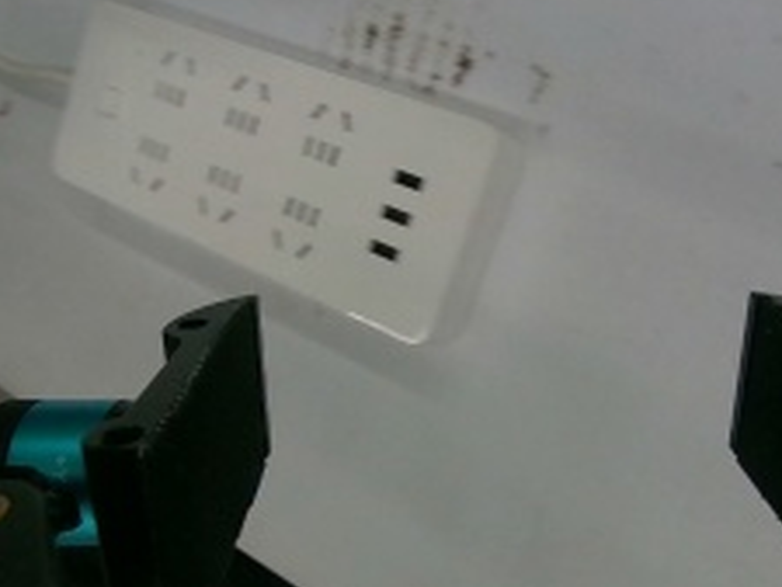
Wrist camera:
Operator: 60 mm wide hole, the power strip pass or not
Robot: no
